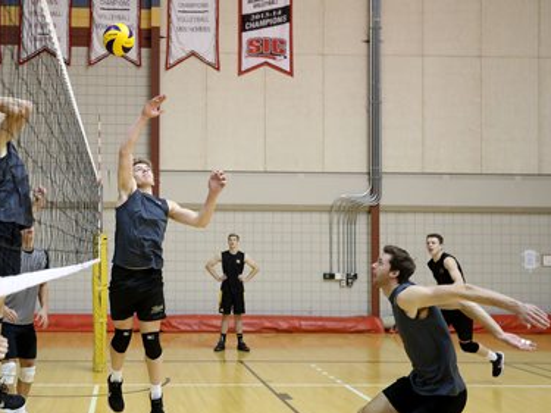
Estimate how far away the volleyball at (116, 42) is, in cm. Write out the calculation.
Endpoints: (119, 22), (119, 57)
Actual size ≈ 29.7 cm
Apparent size = 57 - 22 = 35 px
Focal length ≈ 700 px
Depth = focal length · actual size / apparent size = 700 · 29.7 / 35 = 594.0 cm
